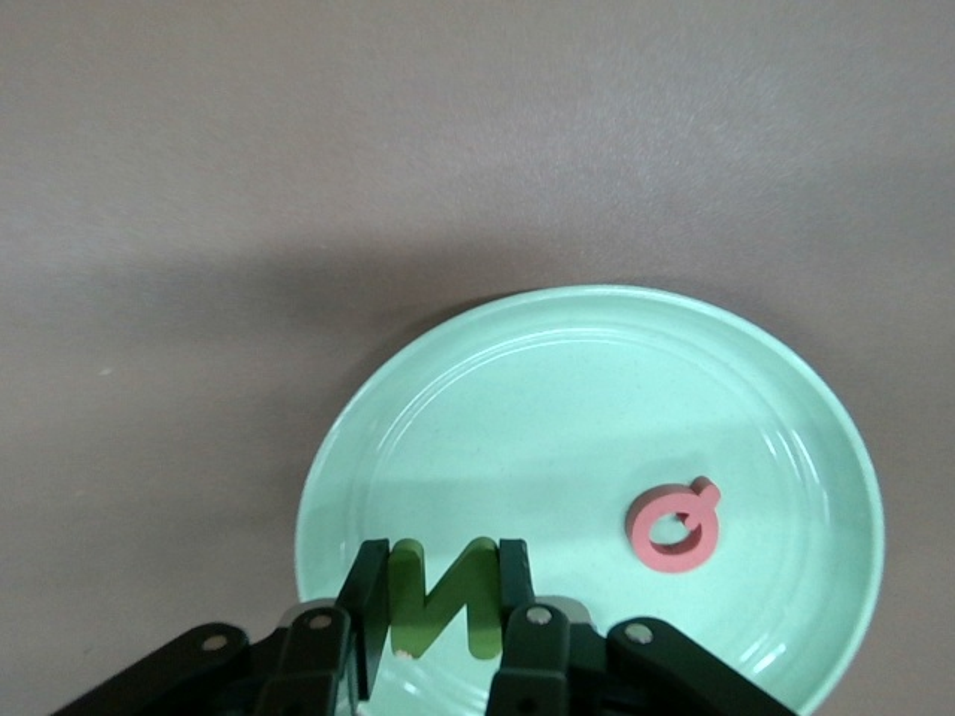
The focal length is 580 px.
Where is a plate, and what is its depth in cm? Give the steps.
Pixel: (545, 406)
Edge pixels: (343, 413), (882, 536)
Apparent size = √((882 − 343)² + (536 − 413)²) = 553 px
True size ≈ 18.1 cm
Distance from the camera = focal length × true size ÷ apparent size = 580 × 18.1 ÷ 553 = 19.0 cm
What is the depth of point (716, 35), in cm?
18.0
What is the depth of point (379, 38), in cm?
18.3
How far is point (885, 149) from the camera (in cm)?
18.6
